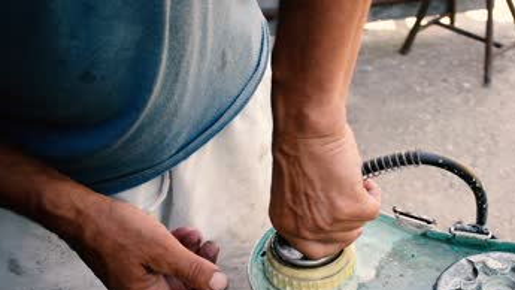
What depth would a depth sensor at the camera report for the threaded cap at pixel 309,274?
It's about 1.144 m away.

